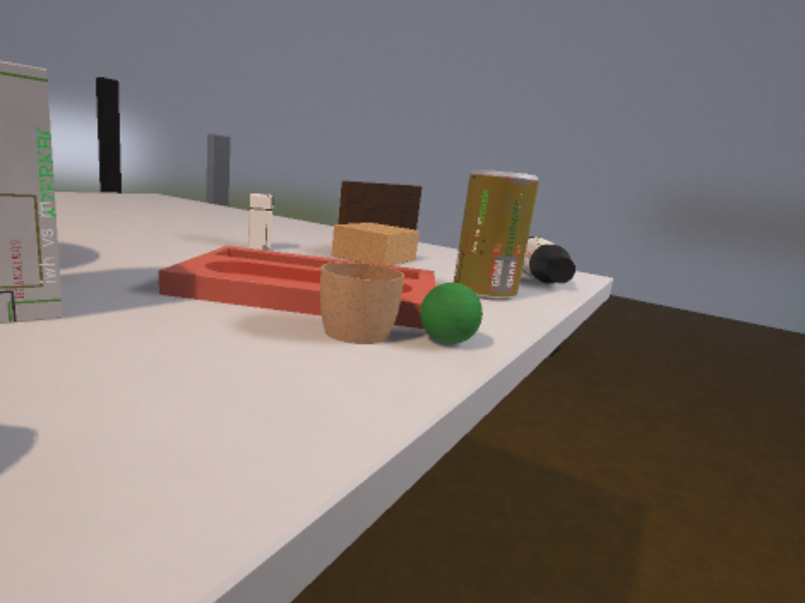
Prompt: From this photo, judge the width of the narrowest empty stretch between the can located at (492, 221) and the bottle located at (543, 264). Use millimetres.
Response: 65 millimeters.

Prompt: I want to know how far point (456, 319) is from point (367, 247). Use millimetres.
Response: 304 millimeters.

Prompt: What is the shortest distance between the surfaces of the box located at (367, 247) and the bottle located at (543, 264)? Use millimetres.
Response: 135 millimeters.

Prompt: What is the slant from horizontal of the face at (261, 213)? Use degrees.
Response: 90°.

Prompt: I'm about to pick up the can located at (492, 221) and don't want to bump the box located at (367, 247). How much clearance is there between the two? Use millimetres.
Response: 103 millimeters.

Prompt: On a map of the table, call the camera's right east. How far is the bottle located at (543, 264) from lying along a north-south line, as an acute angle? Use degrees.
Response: 4°.

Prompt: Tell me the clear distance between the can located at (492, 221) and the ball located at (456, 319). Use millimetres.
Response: 132 millimeters.

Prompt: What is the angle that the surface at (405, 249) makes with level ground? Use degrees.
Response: 90°.

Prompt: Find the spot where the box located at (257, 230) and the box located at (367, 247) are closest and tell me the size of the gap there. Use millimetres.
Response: 77 millimeters.

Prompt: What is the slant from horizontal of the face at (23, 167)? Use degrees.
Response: 90°.

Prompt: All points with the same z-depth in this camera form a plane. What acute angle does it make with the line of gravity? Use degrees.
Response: 14°.

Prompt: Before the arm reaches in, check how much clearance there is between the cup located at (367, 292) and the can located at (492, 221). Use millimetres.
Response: 156 millimeters.

